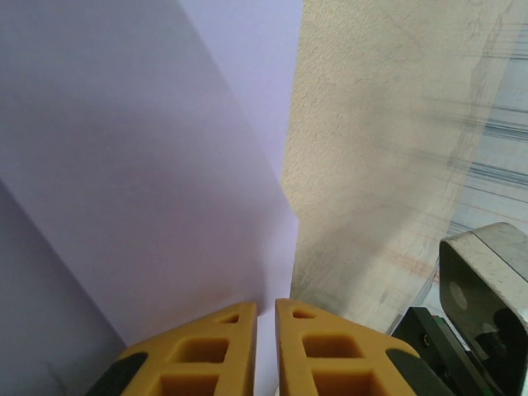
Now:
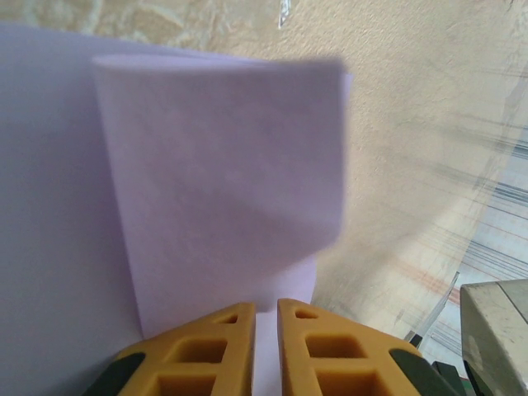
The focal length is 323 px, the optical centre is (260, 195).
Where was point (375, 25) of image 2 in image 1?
out of view
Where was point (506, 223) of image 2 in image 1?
[483, 201]
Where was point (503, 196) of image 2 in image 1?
[478, 176]
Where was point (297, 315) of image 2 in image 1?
on the gripper
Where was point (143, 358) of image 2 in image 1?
on the gripper
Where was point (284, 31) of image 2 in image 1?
out of view
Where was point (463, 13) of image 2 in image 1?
out of view
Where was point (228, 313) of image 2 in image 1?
on the gripper
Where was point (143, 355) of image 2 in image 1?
on the gripper
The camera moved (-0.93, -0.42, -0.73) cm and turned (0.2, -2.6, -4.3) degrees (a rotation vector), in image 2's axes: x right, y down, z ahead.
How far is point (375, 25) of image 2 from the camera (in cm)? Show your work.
Same point in image 1: out of view, so can't triangulate
Depth by eye ≈ 8.7 cm
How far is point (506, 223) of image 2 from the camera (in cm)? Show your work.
Same point in image 1: (483, 201)
Lens distortion: small
Corrected for the turn = (483, 201) rotated by (-0.2, 2.6, 4.3) degrees = (504, 220)
Shift in y = 220 - 223 = -3 px, too small to triangulate
Depth by eye ≈ 54.1 cm
